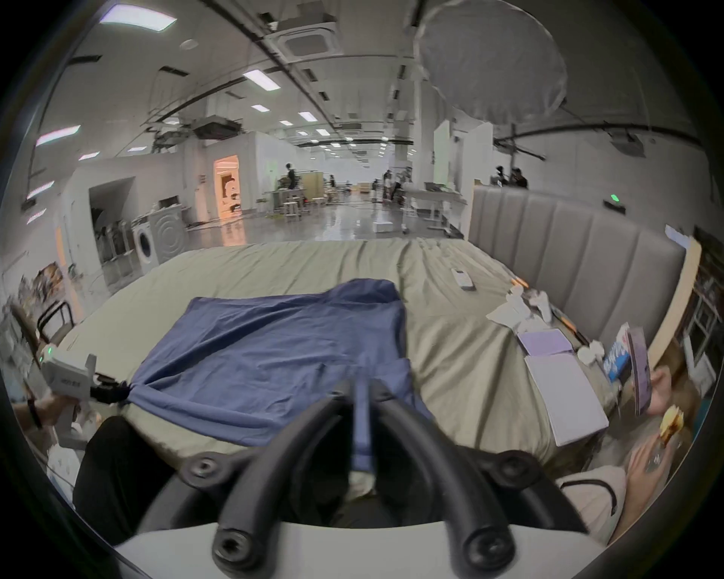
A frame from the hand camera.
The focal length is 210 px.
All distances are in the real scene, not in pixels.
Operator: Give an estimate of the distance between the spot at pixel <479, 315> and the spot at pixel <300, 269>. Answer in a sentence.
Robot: The Euclidean distance from the spot at pixel <479, 315> to the spot at pixel <300, 269> measures 628 mm.
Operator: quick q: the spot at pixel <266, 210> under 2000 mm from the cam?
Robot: no
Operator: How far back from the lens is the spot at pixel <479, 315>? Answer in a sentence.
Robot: The spot at pixel <479, 315> lies at roughly 508 mm from the camera.
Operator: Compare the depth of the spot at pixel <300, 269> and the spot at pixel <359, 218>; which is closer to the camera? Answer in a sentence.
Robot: Of the spot at pixel <300, 269> and the spot at pixel <359, 218>, the one in front from the camera's view is the spot at pixel <300, 269>.
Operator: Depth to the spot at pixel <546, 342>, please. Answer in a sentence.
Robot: The depth at the spot at pixel <546, 342> is 385 mm.
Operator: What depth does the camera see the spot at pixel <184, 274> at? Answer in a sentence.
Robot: From where the picture was taken, the spot at pixel <184, 274> is about 787 mm away.
